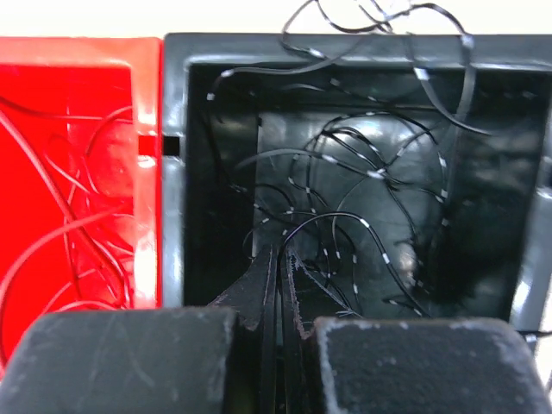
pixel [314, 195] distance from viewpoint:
18 cm
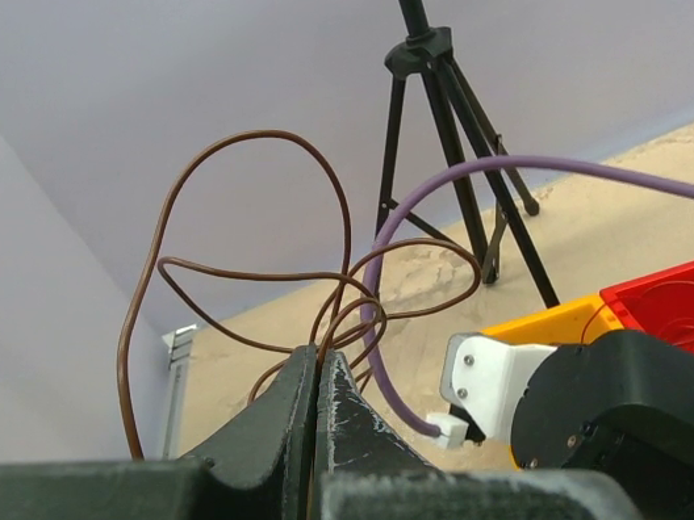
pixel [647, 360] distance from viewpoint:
18 cm
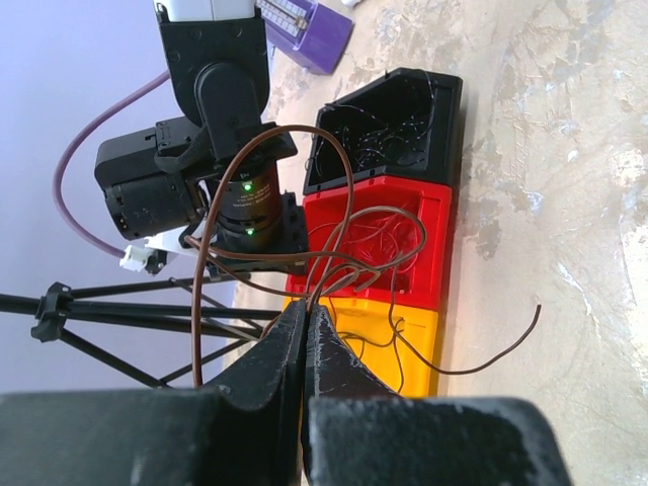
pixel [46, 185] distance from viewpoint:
63 cm
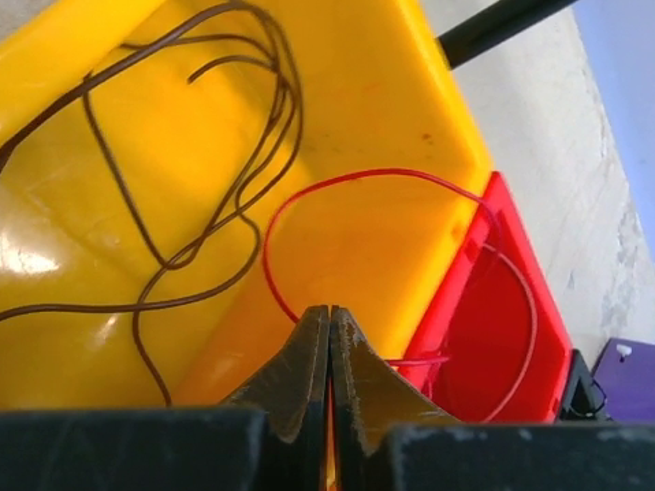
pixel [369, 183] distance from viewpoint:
21 cm
